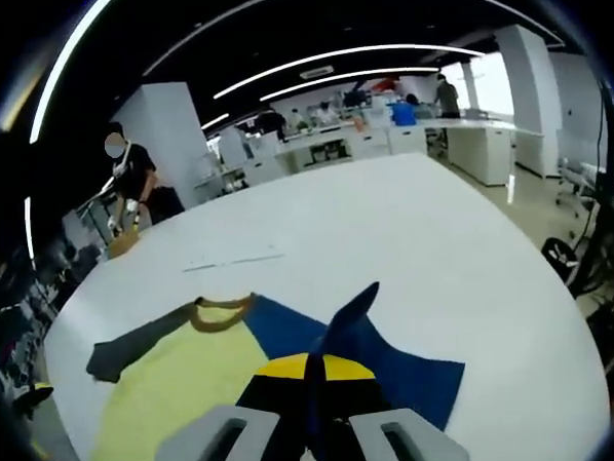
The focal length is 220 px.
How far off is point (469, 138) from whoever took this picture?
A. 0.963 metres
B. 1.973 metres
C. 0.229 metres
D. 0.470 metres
B. 1.973 metres
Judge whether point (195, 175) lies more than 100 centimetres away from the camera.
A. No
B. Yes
B. Yes
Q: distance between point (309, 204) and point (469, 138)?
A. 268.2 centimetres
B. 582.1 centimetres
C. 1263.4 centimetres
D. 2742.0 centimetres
A. 268.2 centimetres
